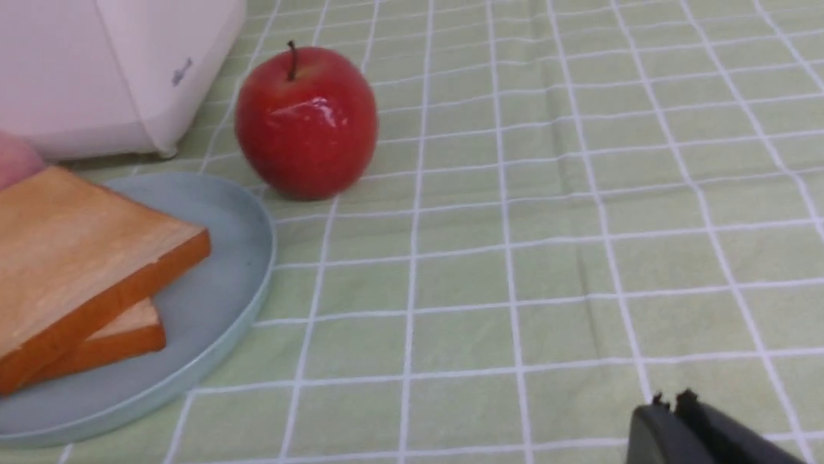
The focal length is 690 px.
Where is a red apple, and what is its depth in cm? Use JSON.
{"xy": [306, 125], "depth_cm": 35.8}
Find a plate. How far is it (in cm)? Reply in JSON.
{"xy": [78, 406], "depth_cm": 30.9}
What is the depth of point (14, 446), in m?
0.295
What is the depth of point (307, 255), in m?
0.367
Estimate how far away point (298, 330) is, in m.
0.326
